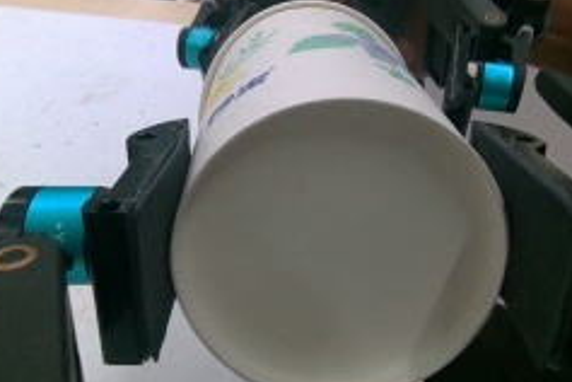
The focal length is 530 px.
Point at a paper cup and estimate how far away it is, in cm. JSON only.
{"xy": [341, 233], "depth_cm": 8.3}
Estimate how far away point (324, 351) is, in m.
0.088
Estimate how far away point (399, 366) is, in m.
0.088
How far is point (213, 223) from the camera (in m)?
0.082
